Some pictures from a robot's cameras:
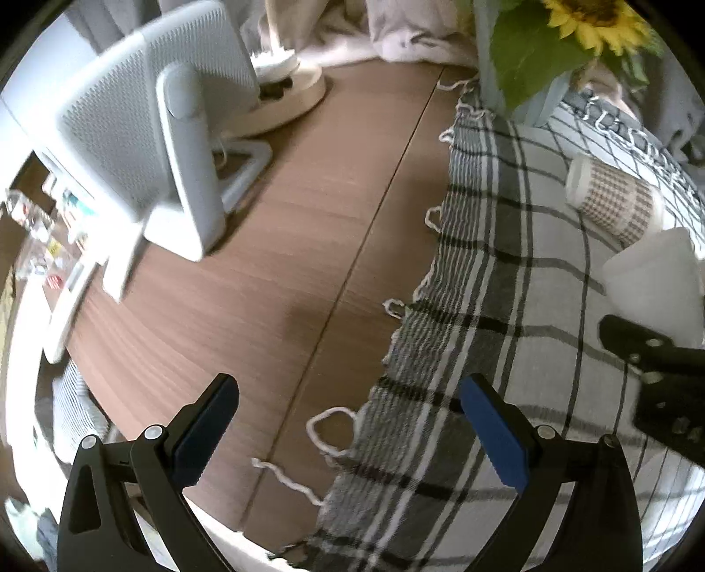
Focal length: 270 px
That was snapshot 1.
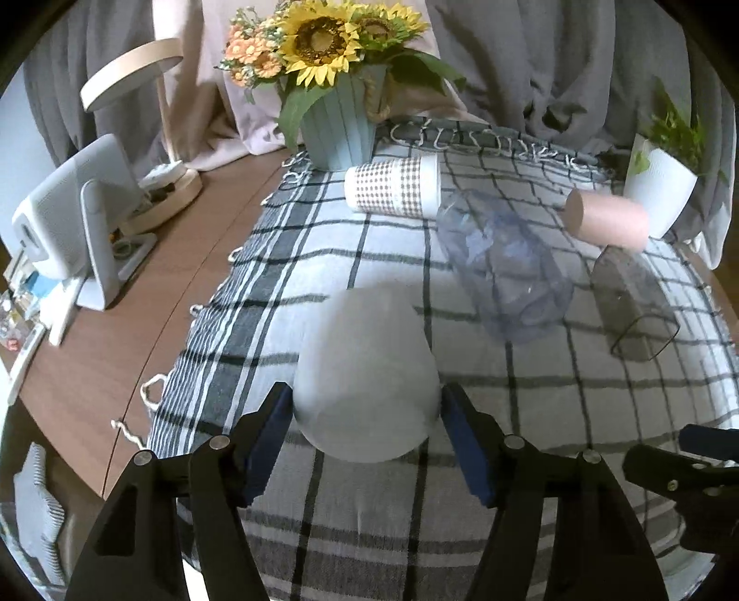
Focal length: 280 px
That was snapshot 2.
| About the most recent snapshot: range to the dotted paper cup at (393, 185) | 0.245 meters. |
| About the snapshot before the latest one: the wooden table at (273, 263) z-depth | 0.191 meters. |
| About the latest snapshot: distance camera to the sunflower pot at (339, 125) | 0.309 meters. |
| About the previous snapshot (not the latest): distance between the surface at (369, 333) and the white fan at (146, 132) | 0.183 meters. |
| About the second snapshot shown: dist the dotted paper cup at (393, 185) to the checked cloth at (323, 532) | 0.273 meters. |
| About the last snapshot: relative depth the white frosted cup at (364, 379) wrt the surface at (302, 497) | -0.030 meters. |
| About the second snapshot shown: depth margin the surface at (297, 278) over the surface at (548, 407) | 0.081 meters. |
